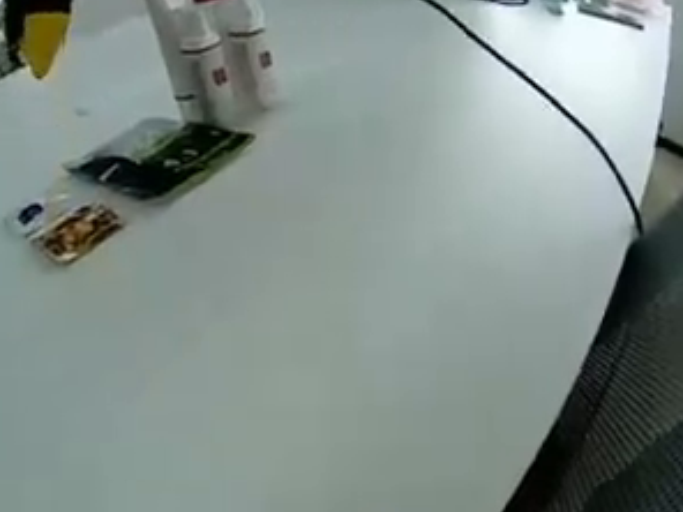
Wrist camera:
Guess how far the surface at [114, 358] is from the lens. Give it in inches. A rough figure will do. About 9 in from the camera.
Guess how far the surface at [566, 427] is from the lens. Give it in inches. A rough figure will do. About 8 in from the camera.
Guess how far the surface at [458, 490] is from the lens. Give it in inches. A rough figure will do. About 7 in from the camera.
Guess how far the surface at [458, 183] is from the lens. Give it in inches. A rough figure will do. About 14 in from the camera.
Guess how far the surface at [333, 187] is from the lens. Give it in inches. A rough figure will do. About 14 in from the camera.
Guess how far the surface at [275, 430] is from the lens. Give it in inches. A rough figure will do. About 8 in from the camera.
